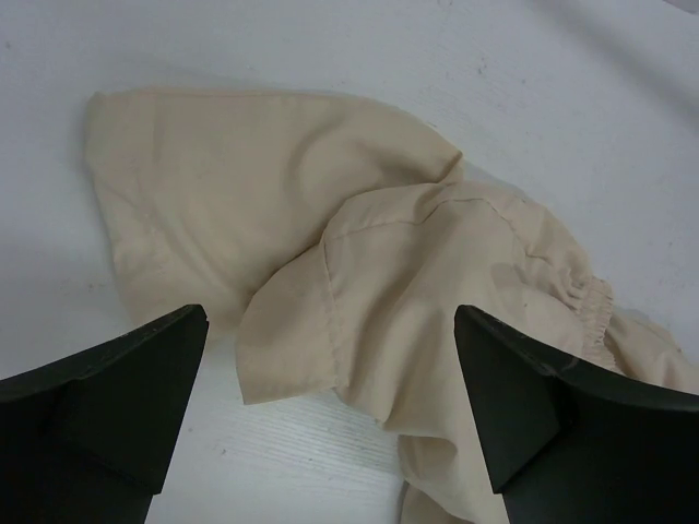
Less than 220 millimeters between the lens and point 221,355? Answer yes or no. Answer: No
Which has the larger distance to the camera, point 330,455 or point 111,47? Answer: Point 330,455
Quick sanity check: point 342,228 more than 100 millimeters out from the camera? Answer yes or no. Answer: Yes
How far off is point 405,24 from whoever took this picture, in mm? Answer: Roughly 341 millimeters
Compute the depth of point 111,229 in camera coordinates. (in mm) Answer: Roughly 286 millimeters
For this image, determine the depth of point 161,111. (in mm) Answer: Roughly 296 millimeters
